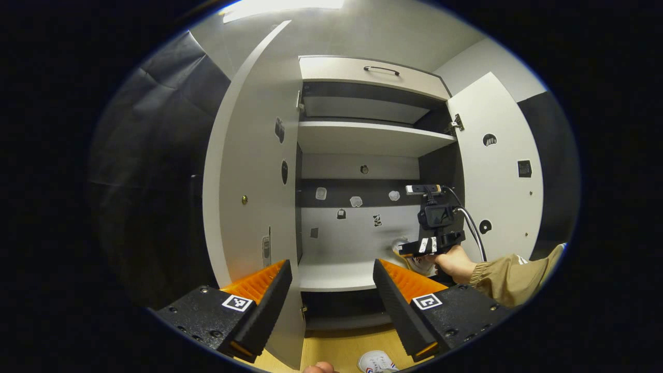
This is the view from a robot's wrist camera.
lens-to-spot at pixel [385, 69] distance:
36.3 centimeters.
the spot at pixel [315, 254] distance from lens:
58.8 centimeters.
closer one (the spot at pixel [204, 200], the spot at pixel [235, 211]):
The spot at pixel [204, 200].
the spot at pixel [415, 153] vs the spot at pixel [363, 127] closest:
The spot at pixel [363, 127].
depth at the spot at pixel [317, 281]:
37.3 centimeters.
